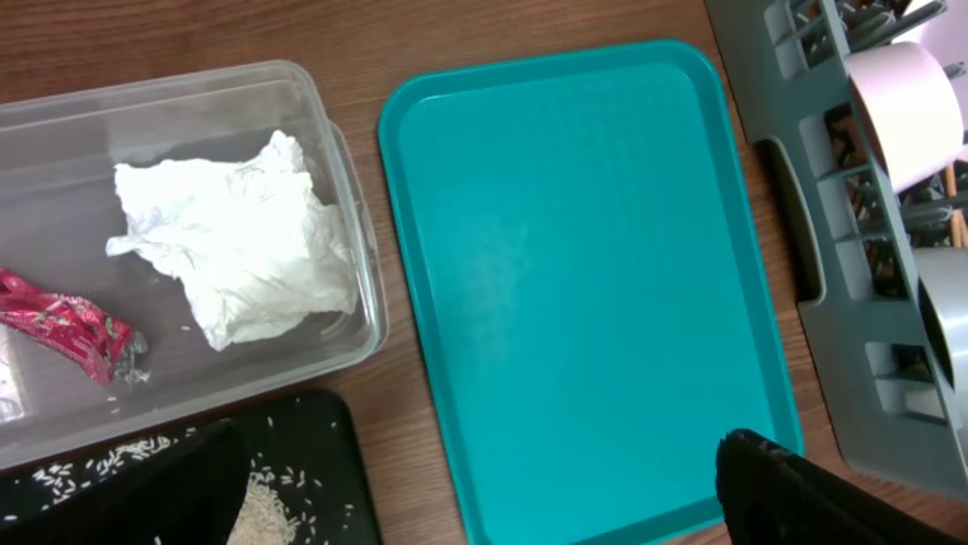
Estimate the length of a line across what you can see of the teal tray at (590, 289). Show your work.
Actual size ≈ 30.4 cm
Opposite edges: (421, 334), (760, 258)
Size in pixels = √((760 − 421)² + (334 − 258)²) = 347 px
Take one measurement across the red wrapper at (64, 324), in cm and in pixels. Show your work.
Actual size ≈ 3.8 cm
Opposite edges: (51, 347), (81, 298)
Size in pixels = √((81 − 51)² + (347 − 298)²) = 57 px
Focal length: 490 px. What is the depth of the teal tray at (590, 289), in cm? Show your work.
Depth = focal length × actual size ÷ size in pixels = 490 × 30.4 ÷ 347 = 42.9 cm
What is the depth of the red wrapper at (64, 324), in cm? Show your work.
Depth = focal length × actual size ÷ size in pixels = 490 × 3.8 ÷ 57 = 32.7 cm
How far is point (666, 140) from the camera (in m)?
0.437
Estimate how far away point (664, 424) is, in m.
0.421
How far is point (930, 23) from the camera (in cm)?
40.6
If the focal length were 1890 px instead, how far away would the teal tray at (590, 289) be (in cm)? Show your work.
Depth = focal length × actual size ÷ size in pixels = 1890 × 30.4 ÷ 347 = 165.6 cm
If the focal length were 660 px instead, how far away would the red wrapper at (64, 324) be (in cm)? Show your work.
Depth = focal length × actual size ÷ size in pixels = 660 × 3.8 ÷ 57 = 44.0 cm
